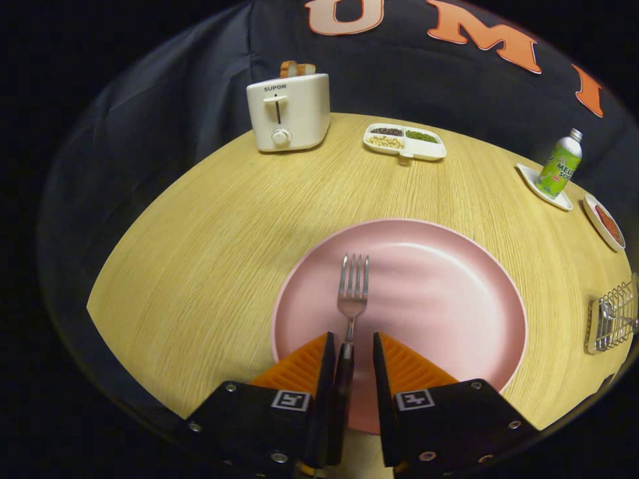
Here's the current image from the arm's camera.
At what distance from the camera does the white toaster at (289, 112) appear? Around 29.3 centimeters
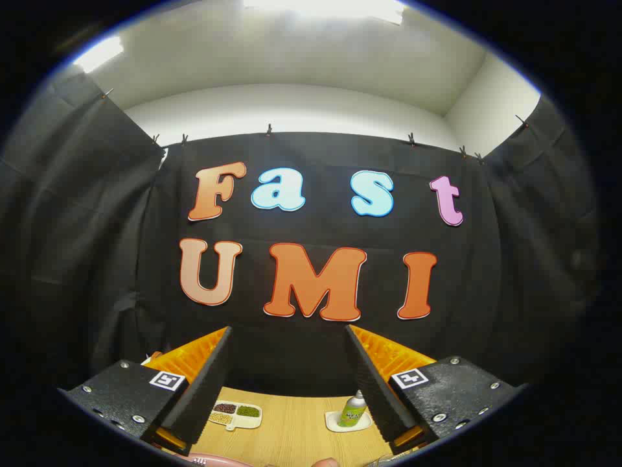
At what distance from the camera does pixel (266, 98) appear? Around 137.2 centimeters
